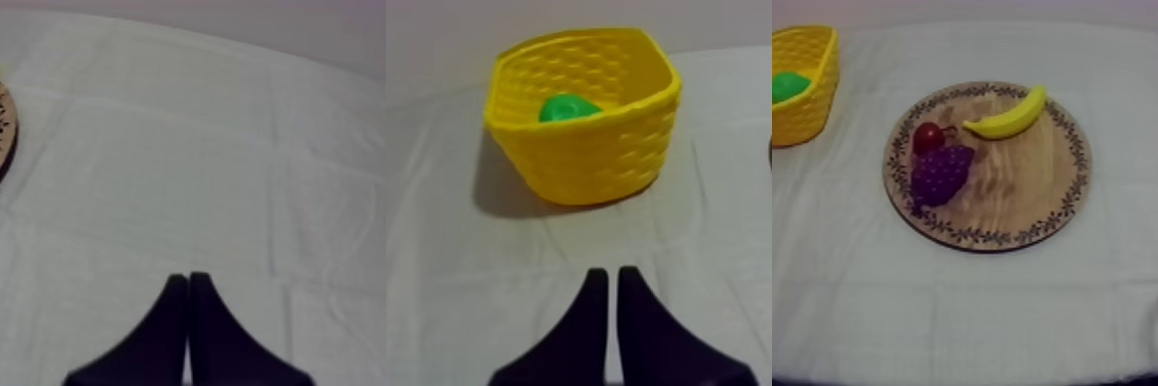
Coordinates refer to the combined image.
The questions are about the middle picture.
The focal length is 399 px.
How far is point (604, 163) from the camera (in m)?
0.36
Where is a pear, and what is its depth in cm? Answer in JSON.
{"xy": [567, 108], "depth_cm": 45.3}
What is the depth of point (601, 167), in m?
0.37
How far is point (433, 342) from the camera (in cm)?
30.7
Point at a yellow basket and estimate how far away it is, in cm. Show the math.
Location: (591, 154)
Opposite edges: (483, 116), (675, 116)
Span in pixels = 675 - 483 = 192 px
Actual span ≈ 18.2 cm
Depth = focal length * actual span / span in pixels = 399 * 18.2 / 192 = 37.8 cm
